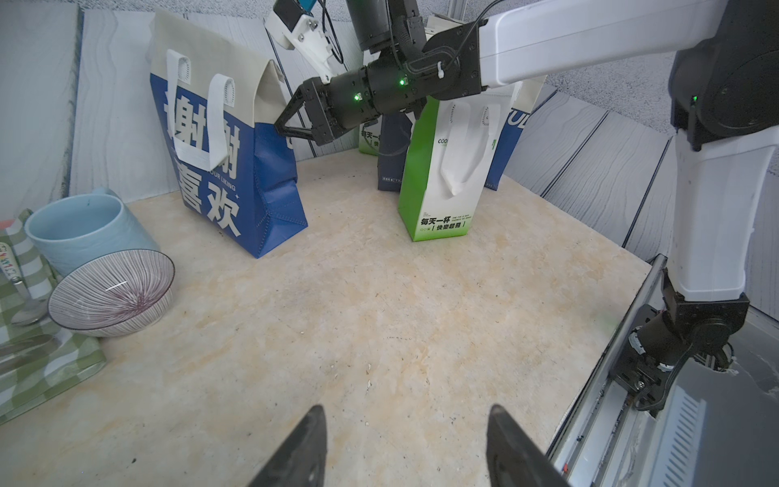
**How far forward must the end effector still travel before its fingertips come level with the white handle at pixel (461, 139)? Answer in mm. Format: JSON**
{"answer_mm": 384}

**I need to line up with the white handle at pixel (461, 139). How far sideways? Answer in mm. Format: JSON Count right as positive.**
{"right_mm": 98}

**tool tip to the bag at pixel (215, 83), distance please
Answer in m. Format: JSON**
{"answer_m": 0.414}

